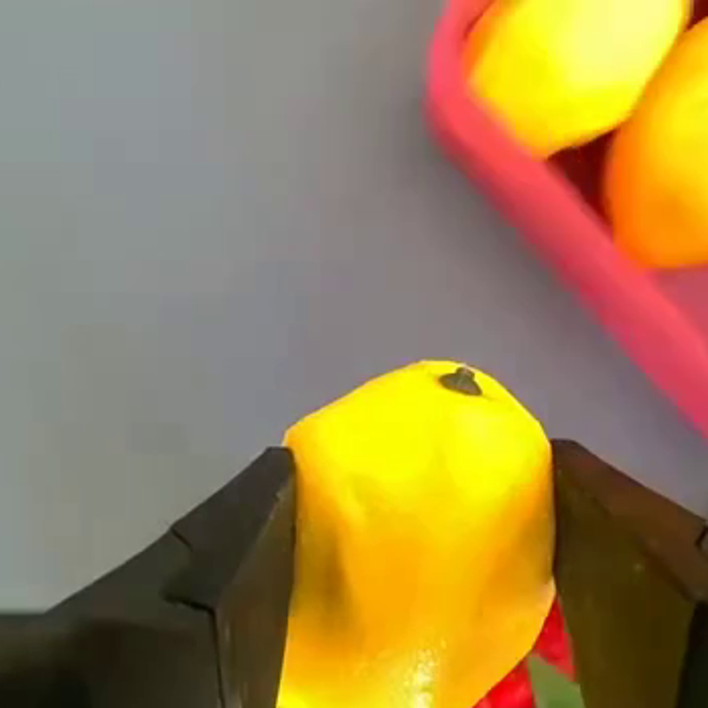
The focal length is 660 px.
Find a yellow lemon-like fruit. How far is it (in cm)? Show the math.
Pixel: (562, 53)
Opposite edges: (469, 78), (650, 78)
Apparent size = 650 - 469 = 181 px
True size ≈ 4.6 cm
Distance = focal length * true size / apparent size = 660 * 4.6 / 181 = 16.8 cm
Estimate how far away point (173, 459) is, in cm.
21.1
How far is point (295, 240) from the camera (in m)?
0.203
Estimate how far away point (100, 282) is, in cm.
19.9
